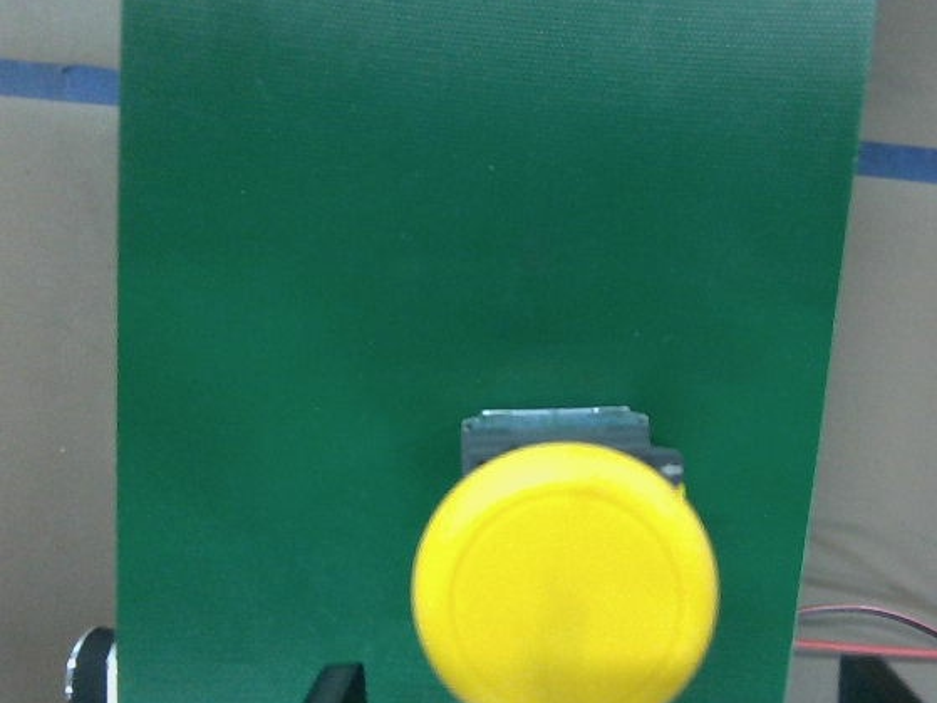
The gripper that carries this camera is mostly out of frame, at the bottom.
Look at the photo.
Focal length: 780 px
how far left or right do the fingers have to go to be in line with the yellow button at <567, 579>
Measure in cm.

About 0.7 cm left, I think.

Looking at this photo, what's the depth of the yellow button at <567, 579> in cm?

I'd estimate 12.7 cm.

